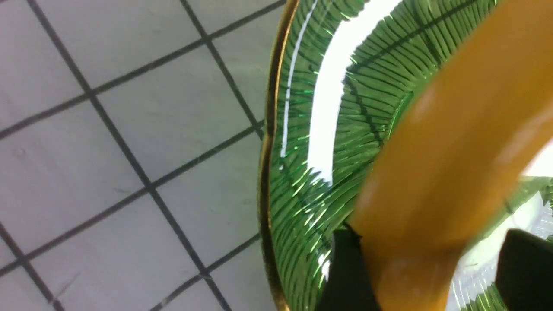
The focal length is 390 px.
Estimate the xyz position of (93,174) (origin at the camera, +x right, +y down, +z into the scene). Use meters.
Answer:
(-0.069, 0.005, 0.146)

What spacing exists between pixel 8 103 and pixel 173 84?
0.058 meters

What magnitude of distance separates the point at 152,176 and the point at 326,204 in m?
0.072

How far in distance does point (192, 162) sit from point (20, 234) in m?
0.065

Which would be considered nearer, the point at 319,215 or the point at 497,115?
the point at 497,115

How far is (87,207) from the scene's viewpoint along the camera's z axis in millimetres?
145

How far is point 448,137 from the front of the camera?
0.107 metres

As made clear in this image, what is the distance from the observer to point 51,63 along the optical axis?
0.143 metres

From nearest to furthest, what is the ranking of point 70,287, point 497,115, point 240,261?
point 497,115
point 70,287
point 240,261

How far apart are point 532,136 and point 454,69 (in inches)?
1.09

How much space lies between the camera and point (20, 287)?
0.136 m

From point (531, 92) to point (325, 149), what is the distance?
3.16 inches

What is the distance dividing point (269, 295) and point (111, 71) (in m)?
0.111

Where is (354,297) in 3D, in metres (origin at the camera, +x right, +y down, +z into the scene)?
(0.015, 0.027, 0.077)

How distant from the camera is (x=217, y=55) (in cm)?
16.4

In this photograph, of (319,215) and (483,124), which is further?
(319,215)

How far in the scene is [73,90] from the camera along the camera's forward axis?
145mm

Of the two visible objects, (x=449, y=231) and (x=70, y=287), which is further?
(x=70, y=287)

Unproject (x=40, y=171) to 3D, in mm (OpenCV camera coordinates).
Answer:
(-85, 4, 140)

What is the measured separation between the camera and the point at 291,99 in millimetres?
158

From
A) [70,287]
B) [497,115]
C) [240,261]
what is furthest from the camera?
[240,261]

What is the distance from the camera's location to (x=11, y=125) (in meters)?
0.138

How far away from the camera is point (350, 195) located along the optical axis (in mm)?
170
